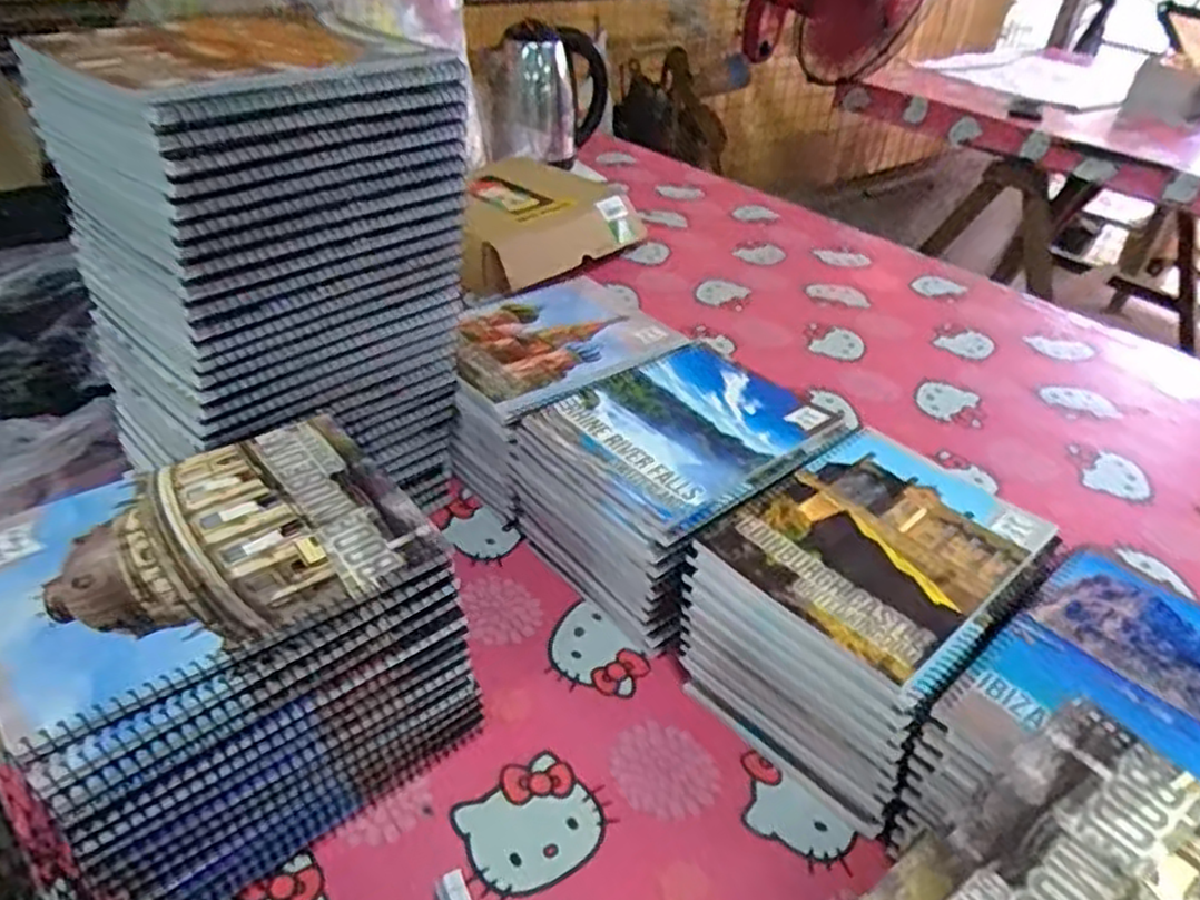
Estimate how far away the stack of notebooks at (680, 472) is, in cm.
64.8
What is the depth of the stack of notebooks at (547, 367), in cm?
73.5
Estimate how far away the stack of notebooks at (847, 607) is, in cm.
55.9
